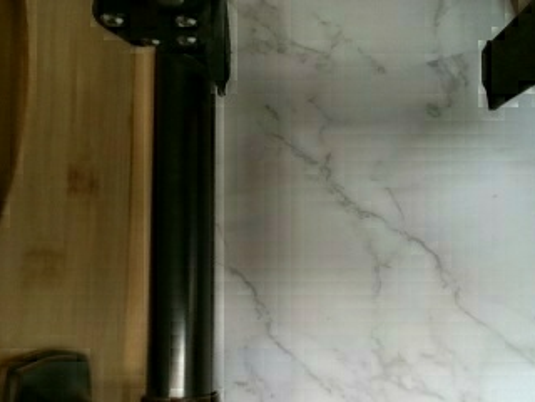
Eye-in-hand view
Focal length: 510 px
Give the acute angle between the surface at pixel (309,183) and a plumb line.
90 degrees

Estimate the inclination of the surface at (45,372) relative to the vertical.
0 degrees

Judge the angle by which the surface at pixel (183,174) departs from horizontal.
15 degrees

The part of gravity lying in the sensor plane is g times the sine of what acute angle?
15 degrees

